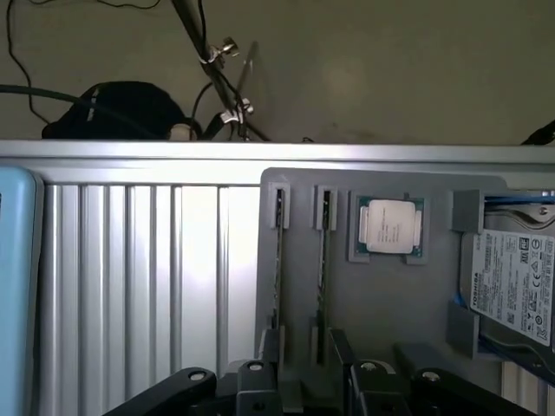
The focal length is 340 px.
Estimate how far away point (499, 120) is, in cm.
114.8
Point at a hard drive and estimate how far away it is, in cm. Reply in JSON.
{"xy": [506, 281], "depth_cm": 22.2}
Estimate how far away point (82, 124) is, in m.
0.901
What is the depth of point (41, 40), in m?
1.141
